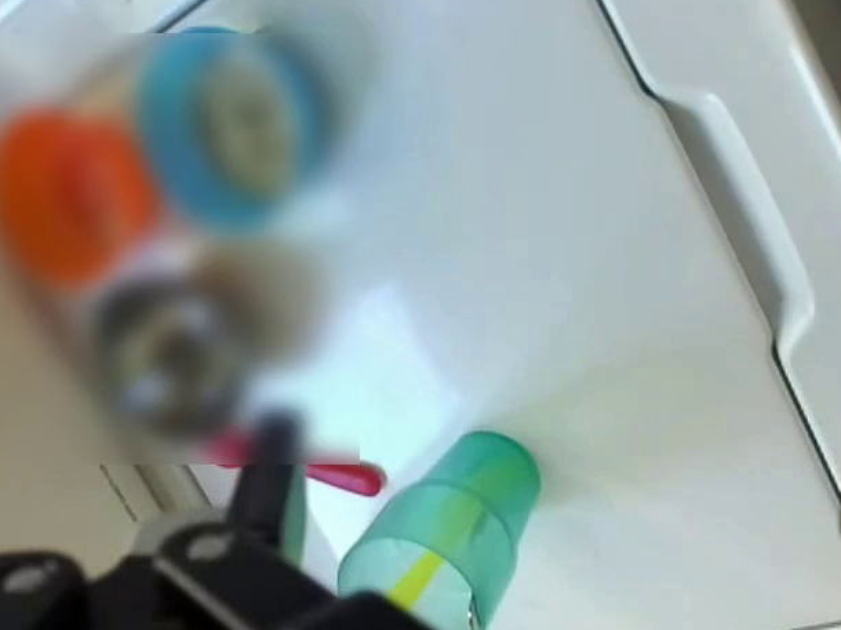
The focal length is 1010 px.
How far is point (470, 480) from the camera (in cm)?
58.7
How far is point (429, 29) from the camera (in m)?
0.567
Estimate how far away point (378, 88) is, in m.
0.593
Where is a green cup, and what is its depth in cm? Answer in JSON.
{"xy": [432, 557], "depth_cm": 51.7}
